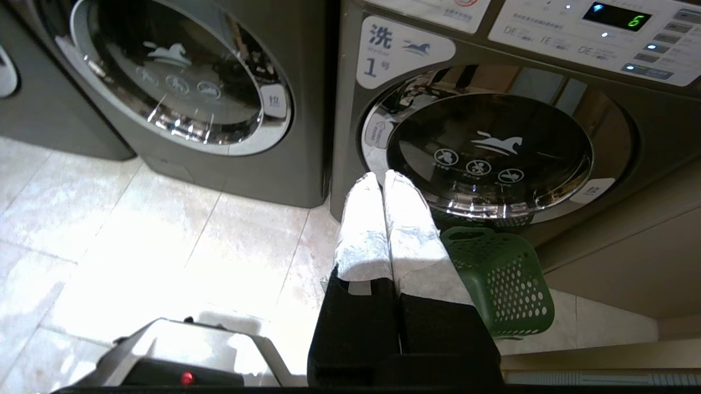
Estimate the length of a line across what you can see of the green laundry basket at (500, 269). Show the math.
Actual span ≈ 32.5 cm
Edge pixels: (479, 227), (532, 334)
Span in pixels = √((532 − 479)² + (334 − 227)²) = 119 px
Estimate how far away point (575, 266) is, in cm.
110.5
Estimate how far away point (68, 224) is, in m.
1.20
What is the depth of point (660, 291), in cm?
108.7
